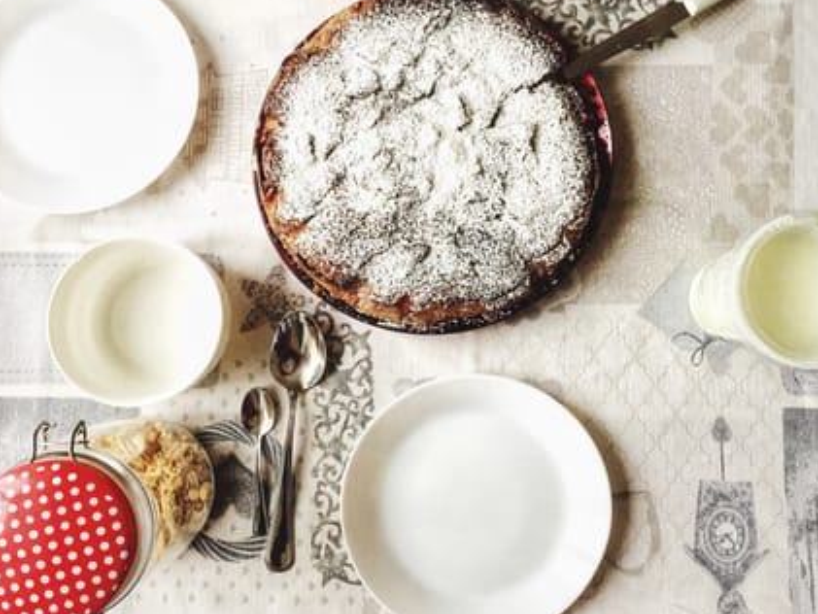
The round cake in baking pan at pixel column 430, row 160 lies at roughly 108.7 cm from the camera.
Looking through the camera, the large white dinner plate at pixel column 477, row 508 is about 112.5 cm away.
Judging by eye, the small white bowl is 112.7 cm from the camera.
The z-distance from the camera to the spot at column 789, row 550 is 112.0 cm.
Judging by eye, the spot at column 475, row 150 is 108.6 cm from the camera.
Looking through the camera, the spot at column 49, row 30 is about 115.5 cm away.
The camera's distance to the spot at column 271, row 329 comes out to 113.8 cm.
